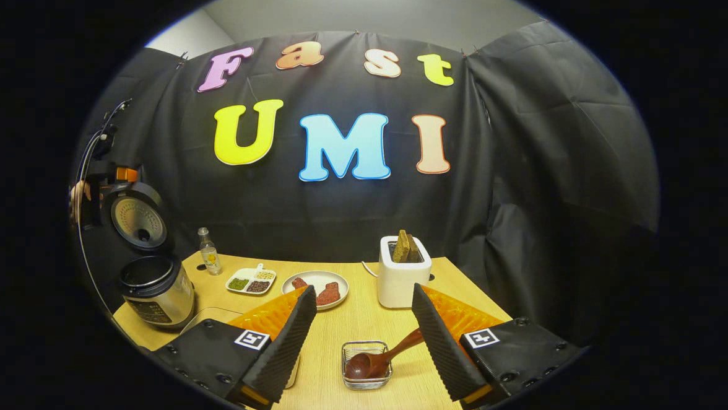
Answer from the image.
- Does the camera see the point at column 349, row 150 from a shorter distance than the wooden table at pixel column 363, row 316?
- No.
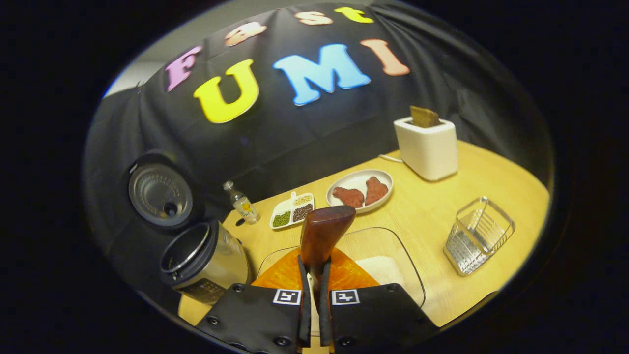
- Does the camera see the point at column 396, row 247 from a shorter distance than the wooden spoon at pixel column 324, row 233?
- No.
